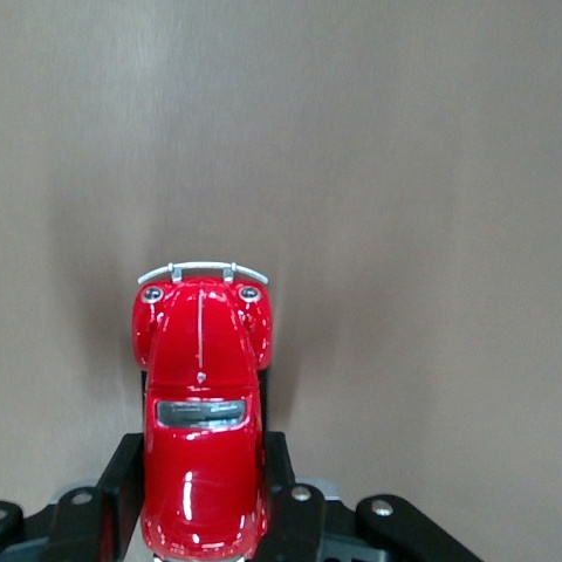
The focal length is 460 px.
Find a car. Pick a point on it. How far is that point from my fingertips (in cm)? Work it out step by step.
Where the fingertips would meet: at (204, 457), depth ≈ 16.4 cm
Car: at (201, 322), depth ≈ 13.9 cm
Forward = object depth - fingertip depth = 13.9 - 16.4 = -2.5 cm
Right of the fingertips ≈ 0.1 cm
Down from the fingertips ≈ -5.1 cm
Straight-line distance = sqrt(forward^2 + right^2 + down^2) = sqrt((-2.5)^2 + 0.1^2 + (-5.1)^2) = 5.7 cm
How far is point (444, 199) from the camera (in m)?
0.163
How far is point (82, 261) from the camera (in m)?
0.159
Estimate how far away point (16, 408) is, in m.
0.166
